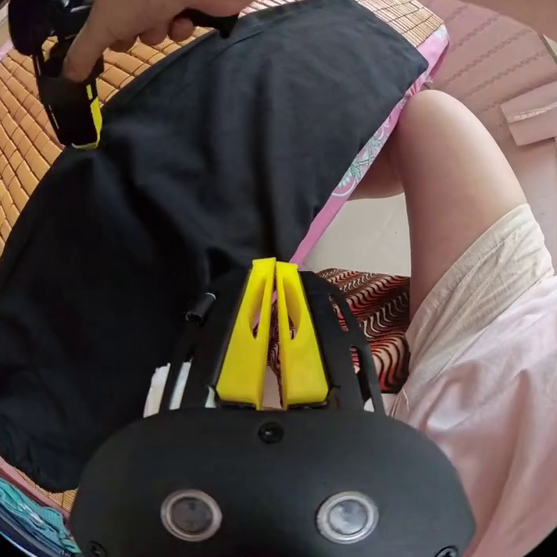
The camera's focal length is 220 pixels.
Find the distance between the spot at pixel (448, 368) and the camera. 19.1 centimetres
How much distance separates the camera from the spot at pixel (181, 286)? 20.4 centimetres
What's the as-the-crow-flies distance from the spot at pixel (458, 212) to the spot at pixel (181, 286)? 34.2 centimetres
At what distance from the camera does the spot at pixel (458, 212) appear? 22.2 centimetres
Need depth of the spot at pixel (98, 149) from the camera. 17.5 centimetres
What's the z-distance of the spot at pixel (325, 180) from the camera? 23.8 centimetres
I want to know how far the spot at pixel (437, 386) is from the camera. 19.2 centimetres
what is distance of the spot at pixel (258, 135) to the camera 21.1 centimetres
